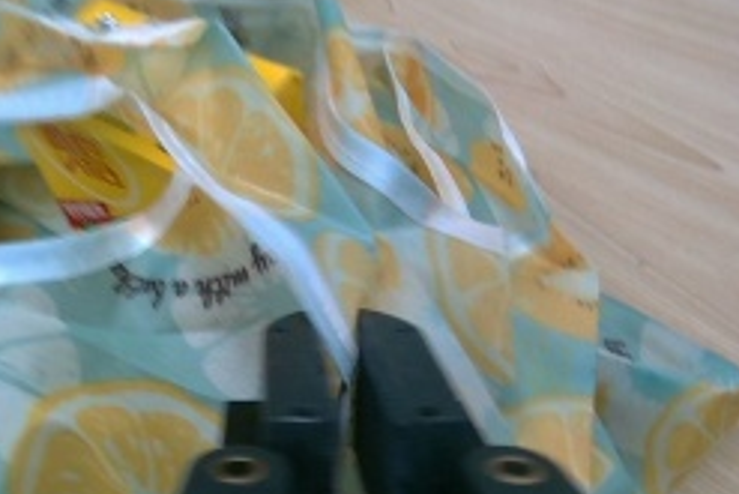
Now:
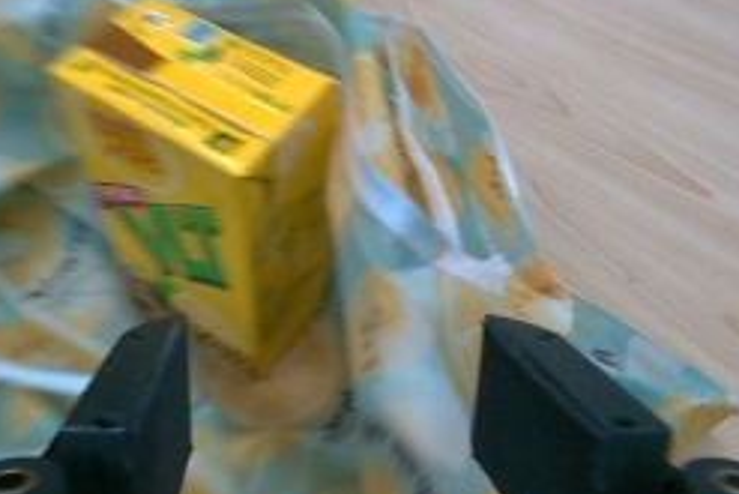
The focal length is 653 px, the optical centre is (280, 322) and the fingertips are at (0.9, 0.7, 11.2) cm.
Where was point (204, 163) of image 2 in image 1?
[160, 169]
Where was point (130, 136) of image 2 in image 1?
[84, 147]
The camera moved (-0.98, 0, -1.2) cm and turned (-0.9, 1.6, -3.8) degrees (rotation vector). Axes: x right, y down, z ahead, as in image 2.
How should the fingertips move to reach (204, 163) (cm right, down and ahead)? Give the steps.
Match in image 1: (160, 169)
Lens distortion: small
Without the rotation = (160, 169) rotated by (0.9, -1.6, 3.8) degrees = (151, 149)
Disparity in x = 151 − 204 = -53 px
Pixels from centre = 151 − 280 = -129 px
Depth = (focal length × move right − pixels from centre × move ahead) / disparity = (653 × (-0.98) − (-129) × (-1.2)) / (-53) = (-639.94 − 154.8) / (-53) = -794.74 / (-53) = 15.0 cm
Right of the camera = (x − centre x) × depth / focal length = (204 − 280) × 15.0 / 653 = -1.7 cm
Down from the camera = (y − centre y) × depth / focal length = (163 − 322) × 15.0 / 653 = -3.7 cm
From the fingertips = (right, down, depth) − fingertips = (-1.7, -3.7, 15.0) − (0.9, 0.7, 11.2) = (-2.6, -4.4, 3.8) cm
Between the fingers? no
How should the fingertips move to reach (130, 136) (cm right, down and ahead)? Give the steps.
Match in image 1: (84, 147)
Lens distortion: small
Without the rotation = (84, 147) rotated by (0.9, -1.6, 3.8) degrees = (76, 121)
Disparity in x = 76 − 130 = -54 px
Pixels from centre = 76 − 280 = -204 px
Depth = (focal length × move right − pixels from centre × move ahead) / disparity = (653 × (-0.98) − (-204) × (-1.2)) / (-54) = (-639.94 − 244.8) / (-54) = -884.74 / (-54) = 16.4 cm
Right of the camera = (x − centre x) × depth / focal length = (130 − 280) × 16.4 / 653 = -3.8 cm
Down from the camera = (y − centre y) × depth / focal length = (136 − 322) × 16.4 / 653 = -4.7 cm
From the fingertips = (right, down, depth) − fingertips = (-3.8, -4.7, 16.4) − (0.9, 0.7, 11.2) = (-4.7, -5.4, 5.2) cm
Between the fingers? no
